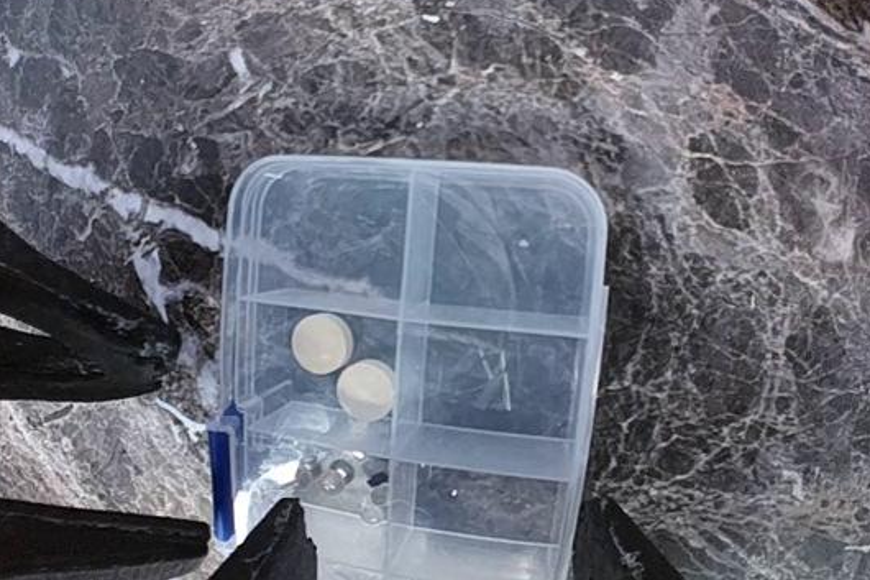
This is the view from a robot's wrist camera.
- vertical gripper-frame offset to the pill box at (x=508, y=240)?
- Up 4.2 centimetres
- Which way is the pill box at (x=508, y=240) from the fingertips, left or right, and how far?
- Right 1.2 centimetres
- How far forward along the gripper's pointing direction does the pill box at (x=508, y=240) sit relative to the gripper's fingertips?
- 3.4 centimetres
